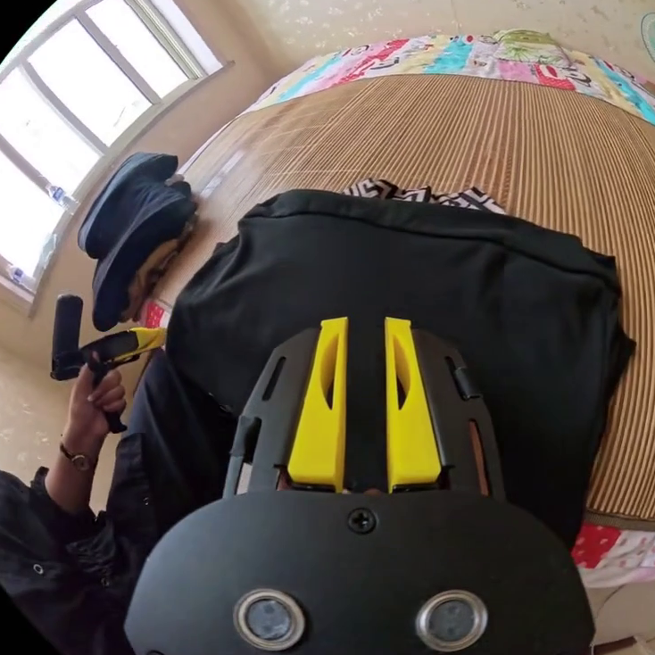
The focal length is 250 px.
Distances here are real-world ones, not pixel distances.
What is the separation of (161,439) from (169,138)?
1853mm

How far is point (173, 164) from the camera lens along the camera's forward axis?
67.2cm

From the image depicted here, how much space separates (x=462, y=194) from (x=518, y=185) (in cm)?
10.2

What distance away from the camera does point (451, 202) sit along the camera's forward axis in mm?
291

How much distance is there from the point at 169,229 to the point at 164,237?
0.94 inches

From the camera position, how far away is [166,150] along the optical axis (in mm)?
1272

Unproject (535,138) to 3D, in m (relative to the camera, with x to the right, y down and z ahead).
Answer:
(0.381, -0.367, 0.283)

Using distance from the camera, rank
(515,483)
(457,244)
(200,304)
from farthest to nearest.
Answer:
1. (200,304)
2. (457,244)
3. (515,483)

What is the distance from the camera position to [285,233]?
346mm

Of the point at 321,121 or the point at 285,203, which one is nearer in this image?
the point at 285,203

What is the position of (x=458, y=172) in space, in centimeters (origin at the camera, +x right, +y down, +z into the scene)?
(20.3, -25.2, 32.2)

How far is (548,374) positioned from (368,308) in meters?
0.190

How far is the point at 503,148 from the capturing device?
305 millimetres

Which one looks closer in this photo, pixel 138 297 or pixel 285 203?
pixel 285 203

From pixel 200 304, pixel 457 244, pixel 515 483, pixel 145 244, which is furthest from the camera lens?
pixel 145 244

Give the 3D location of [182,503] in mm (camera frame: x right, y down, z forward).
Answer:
(-288, 329, 368)

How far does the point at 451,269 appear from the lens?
0.769ft

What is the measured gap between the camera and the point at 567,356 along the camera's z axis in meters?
0.161

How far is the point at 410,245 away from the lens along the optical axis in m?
0.264

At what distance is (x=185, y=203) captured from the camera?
0.536 metres

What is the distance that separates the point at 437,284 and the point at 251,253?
263 mm

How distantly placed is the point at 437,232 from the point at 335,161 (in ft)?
1.071

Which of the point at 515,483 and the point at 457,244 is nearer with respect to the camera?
the point at 515,483
